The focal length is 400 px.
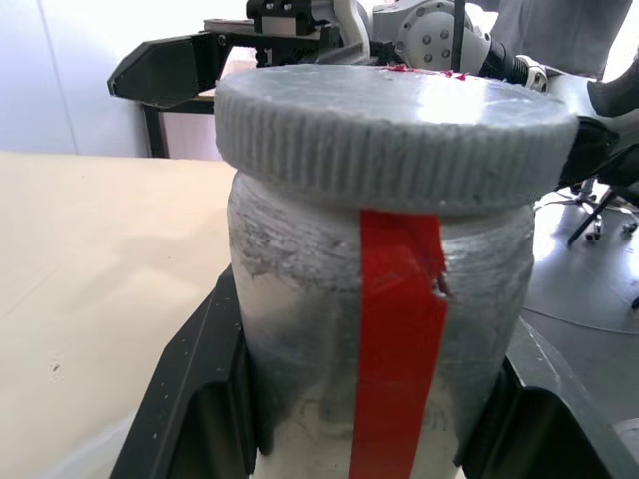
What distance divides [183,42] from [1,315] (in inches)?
10.76

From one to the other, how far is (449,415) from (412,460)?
0.010m

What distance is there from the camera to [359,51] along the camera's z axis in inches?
7.98

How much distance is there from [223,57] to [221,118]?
0.480 feet

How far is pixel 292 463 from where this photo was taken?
0.222 feet

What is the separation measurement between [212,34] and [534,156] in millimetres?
180

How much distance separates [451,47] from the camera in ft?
0.796

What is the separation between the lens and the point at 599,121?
11.01 inches

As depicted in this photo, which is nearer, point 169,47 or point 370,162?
point 370,162

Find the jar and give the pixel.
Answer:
(380,328)

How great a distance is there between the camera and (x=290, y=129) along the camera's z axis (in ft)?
0.177

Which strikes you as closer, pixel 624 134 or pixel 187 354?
pixel 187 354

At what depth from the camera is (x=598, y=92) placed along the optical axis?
0.286 m

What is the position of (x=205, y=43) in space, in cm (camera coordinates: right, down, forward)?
(-5.4, -9.3, 18.5)

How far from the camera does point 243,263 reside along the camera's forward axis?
0.194 ft

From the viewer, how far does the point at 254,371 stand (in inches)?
2.52

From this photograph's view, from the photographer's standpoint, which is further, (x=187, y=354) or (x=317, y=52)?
(x=317, y=52)

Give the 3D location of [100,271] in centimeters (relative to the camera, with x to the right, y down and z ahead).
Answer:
(-20.2, 2.9, 36.0)
